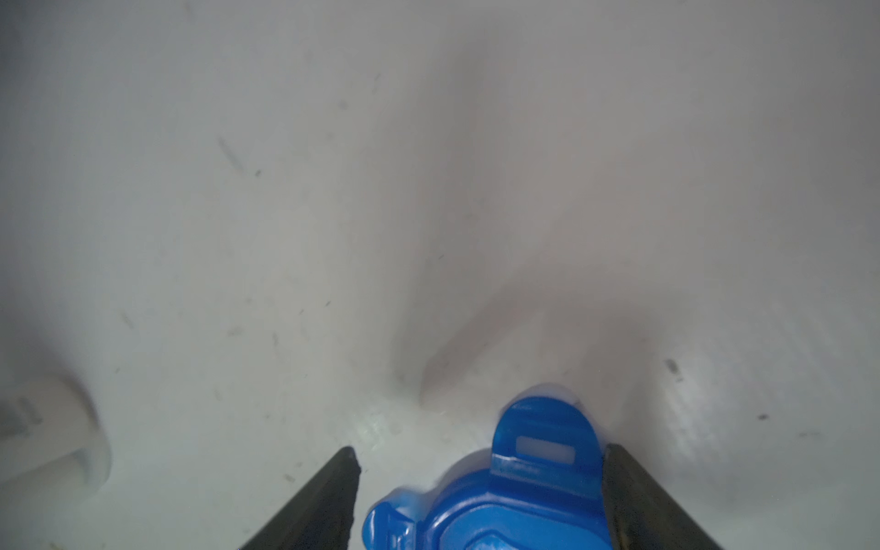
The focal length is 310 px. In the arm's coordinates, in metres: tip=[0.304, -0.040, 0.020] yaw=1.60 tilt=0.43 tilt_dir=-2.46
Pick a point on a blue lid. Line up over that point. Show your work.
Blue lid: pixel (530, 503)
Where the gripper would land: (474, 444)
Error right in the image ≈ 0.020 m
Error up in the image ≈ -0.009 m
Image right, in the arm's axes = (cos(yaw), sin(yaw)) = (cos(1.60), sin(1.60)) = (-0.029, 1.000)
Image up, in the arm's axes = (-sin(yaw), cos(yaw)) = (-1.000, -0.029)
Move = error right × image right + error up × image up = 0.020 × (-0.029, 1.000) + (-0.009) × (-1.000, -0.029) = (0.008, 0.020) m
Goal = tip + move = (0.304, -0.040) + (0.008, 0.020) = (0.312, -0.020) m
Distance to move = √(0.008² + 0.020²) = 0.022 m
Lined up to begin with (within 0.02 m)? 0.022 ≥ 0.02, so no
